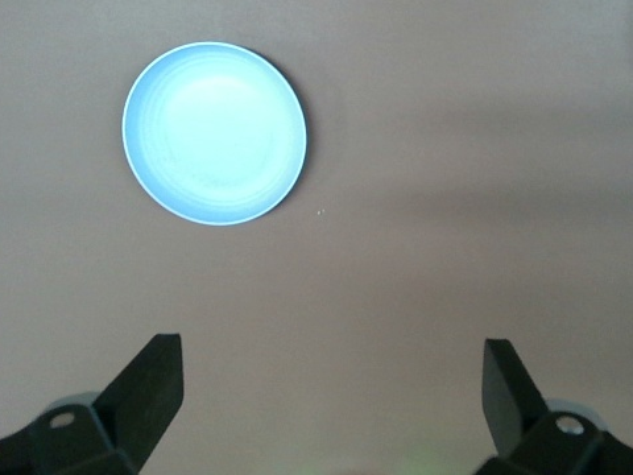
**how much the gripper must go left-right, up-down and front-back for touching the blue plate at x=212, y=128 (inches)?**
Left: 6.3 in, then up: 3.1 in, then forward: 16.2 in

